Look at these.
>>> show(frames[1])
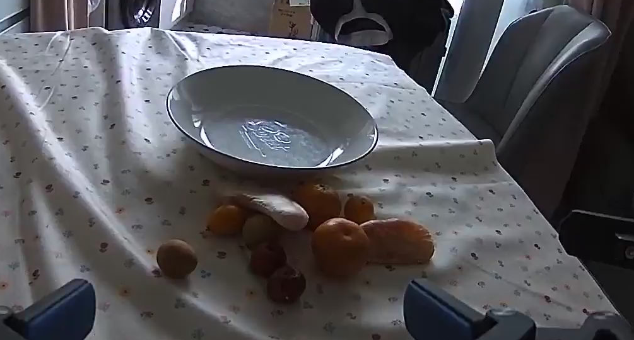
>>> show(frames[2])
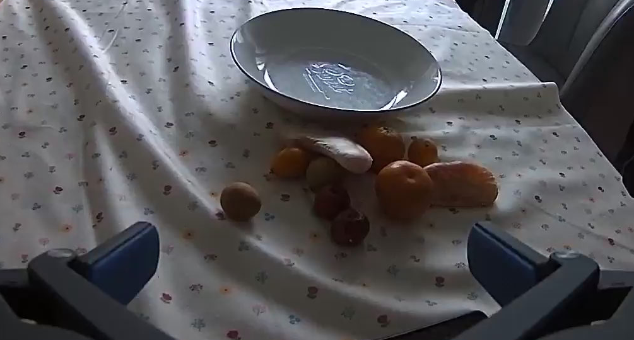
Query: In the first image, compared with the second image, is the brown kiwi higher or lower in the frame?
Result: Lower
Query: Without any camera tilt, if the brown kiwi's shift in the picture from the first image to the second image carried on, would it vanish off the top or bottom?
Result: Top
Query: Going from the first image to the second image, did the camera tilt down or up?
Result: Down
